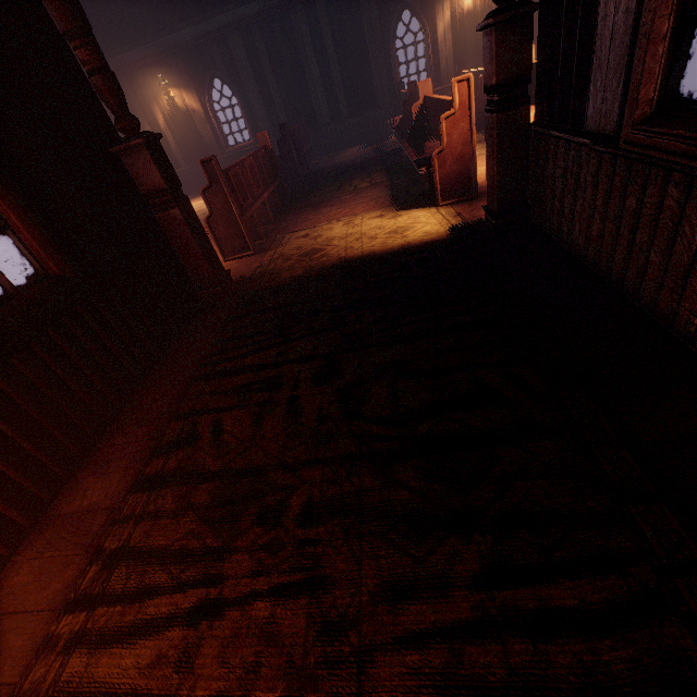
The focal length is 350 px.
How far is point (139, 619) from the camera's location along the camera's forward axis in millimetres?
1459

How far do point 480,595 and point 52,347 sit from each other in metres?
2.83

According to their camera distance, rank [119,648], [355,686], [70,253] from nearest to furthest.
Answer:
1. [355,686]
2. [119,648]
3. [70,253]

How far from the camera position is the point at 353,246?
13.8ft

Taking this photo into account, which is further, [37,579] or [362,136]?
[362,136]

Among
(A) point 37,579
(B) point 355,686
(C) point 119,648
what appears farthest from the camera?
(A) point 37,579

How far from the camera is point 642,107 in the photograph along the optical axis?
1816 millimetres

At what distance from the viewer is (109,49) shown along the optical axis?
34.9 ft

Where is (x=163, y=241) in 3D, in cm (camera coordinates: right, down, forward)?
(-195, -113, 367)

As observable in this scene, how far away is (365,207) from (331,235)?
3.88 ft

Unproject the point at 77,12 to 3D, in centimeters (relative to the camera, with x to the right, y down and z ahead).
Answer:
(-210, -261, 270)

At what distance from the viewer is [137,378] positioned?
9.82ft

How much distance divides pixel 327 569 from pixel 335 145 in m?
13.1

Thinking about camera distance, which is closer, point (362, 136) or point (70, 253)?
point (70, 253)

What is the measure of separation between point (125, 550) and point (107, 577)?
12 cm

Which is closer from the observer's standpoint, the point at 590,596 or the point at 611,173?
the point at 590,596

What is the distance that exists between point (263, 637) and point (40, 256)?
269cm

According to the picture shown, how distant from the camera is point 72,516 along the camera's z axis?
80.0 inches

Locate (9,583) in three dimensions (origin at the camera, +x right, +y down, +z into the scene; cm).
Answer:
(-174, 120, 179)

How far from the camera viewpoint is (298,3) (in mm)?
9797

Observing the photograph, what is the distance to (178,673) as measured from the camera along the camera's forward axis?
50.1 inches

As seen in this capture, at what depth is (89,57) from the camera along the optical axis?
283cm

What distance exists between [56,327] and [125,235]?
1223 mm
